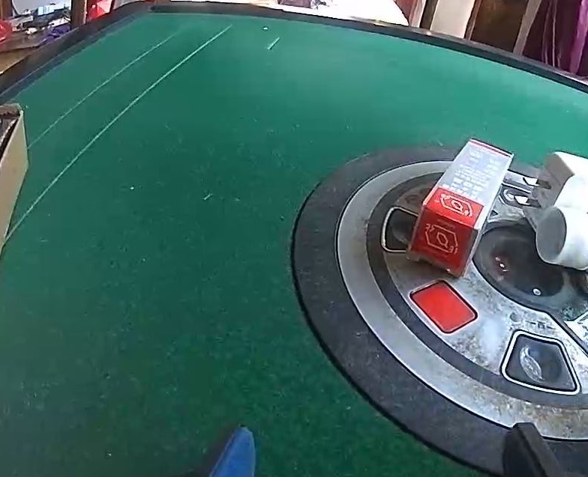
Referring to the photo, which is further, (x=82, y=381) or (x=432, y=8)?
(x=432, y=8)

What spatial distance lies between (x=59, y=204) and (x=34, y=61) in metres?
0.28

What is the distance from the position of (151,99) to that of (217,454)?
0.29 metres

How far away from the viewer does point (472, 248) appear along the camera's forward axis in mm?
184

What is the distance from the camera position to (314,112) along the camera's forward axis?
1.042 feet

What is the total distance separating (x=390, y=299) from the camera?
186 millimetres

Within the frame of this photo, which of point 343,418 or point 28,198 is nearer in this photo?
point 343,418

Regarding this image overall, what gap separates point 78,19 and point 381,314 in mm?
907

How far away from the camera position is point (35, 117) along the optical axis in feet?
1.00

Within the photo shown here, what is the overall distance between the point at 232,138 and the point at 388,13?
5.463ft

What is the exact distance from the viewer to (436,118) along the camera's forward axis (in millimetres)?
333

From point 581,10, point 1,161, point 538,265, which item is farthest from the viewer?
point 581,10

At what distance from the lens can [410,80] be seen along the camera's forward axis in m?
0.39

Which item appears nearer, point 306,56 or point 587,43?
point 306,56

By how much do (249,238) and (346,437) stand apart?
4.07 inches

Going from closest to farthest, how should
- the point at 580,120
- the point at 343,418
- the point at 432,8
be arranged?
1. the point at 343,418
2. the point at 580,120
3. the point at 432,8

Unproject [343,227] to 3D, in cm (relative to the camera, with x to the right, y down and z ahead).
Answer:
(2.4, -0.5, 22.0)

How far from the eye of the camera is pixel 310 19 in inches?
20.99

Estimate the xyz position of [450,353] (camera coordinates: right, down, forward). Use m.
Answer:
(0.060, 0.044, 0.166)

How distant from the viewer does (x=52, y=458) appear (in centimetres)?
12.6

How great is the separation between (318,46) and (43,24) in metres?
2.27

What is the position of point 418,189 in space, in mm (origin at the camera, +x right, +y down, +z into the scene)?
(68, -28, 250)

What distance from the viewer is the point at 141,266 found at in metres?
0.19
